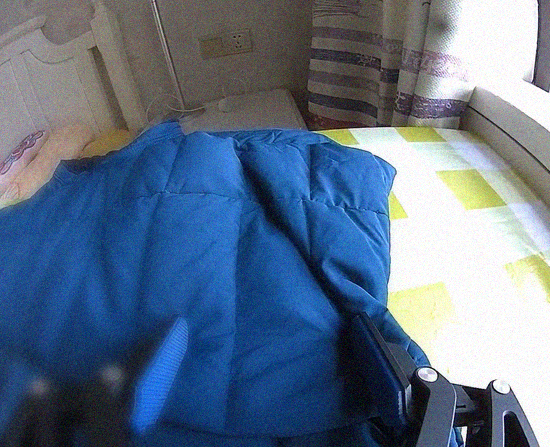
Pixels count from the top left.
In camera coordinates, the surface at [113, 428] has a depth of 4.4 centimeters.
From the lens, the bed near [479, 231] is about 17.0 centimeters away.
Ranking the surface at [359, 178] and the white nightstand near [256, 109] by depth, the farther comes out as the white nightstand near [256, 109].
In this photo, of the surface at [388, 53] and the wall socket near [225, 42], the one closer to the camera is the surface at [388, 53].
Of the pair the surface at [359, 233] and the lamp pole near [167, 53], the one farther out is the lamp pole near [167, 53].
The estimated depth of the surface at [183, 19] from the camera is 67.6 centimeters.
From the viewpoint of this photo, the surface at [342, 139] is 28.0 centimeters away.
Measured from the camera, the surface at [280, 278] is 12.6 centimeters away.
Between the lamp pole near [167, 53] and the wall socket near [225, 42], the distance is 19.0 centimeters.
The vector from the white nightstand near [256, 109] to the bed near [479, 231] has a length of 68.8 centimeters.
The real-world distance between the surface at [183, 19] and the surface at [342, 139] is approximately 78.2 centimeters.
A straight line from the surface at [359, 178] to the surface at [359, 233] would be 4.8 centimeters long.
